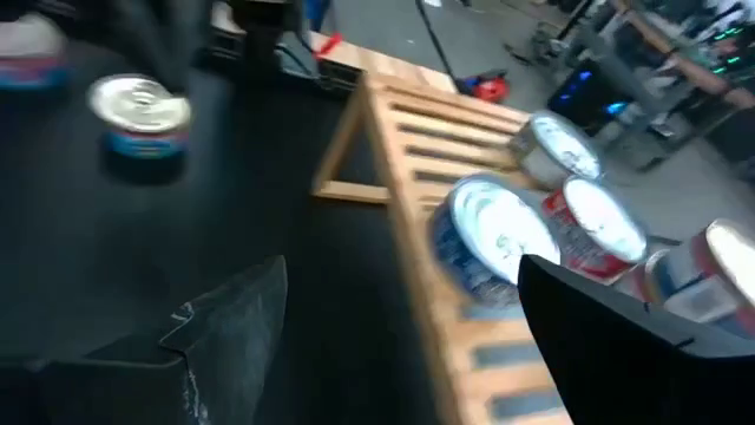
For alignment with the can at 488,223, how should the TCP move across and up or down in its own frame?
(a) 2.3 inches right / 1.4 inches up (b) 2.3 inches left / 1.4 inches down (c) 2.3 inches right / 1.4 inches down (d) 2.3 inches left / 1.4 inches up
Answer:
c
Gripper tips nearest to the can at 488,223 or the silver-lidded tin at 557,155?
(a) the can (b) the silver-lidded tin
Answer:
a
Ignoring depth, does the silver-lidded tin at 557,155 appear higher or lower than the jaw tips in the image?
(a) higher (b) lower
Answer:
a
